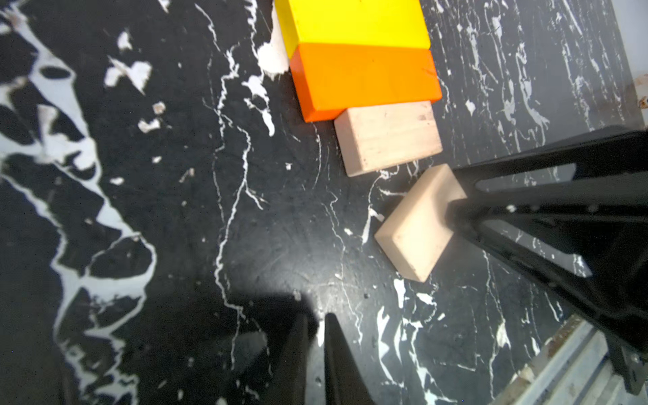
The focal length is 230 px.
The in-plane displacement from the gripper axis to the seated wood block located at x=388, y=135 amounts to 35 mm right and 63 mm up.
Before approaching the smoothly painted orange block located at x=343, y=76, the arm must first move 12 mm right and 87 mm up.
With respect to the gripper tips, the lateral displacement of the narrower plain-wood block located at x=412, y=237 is 46 mm right.
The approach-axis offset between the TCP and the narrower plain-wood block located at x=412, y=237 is 26 mm.
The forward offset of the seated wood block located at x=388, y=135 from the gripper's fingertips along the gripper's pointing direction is 50 mm.
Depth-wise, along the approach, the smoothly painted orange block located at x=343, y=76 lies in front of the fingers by 53 mm.
